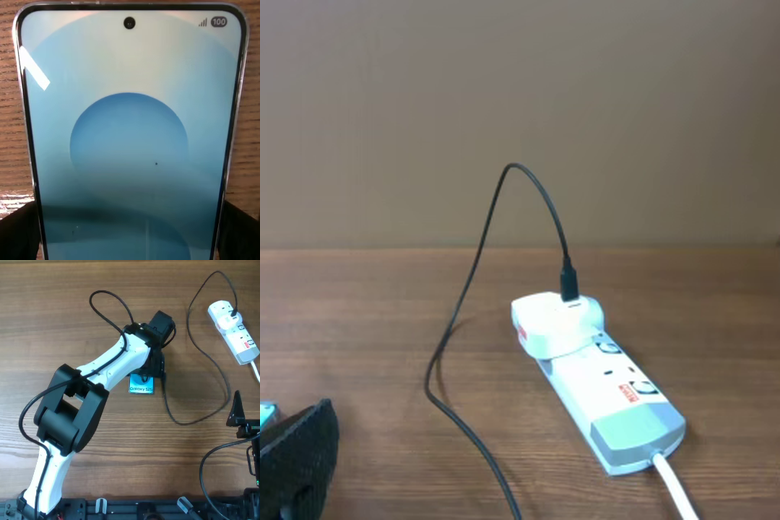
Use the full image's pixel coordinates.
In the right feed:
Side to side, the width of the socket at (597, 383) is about 66 mm.
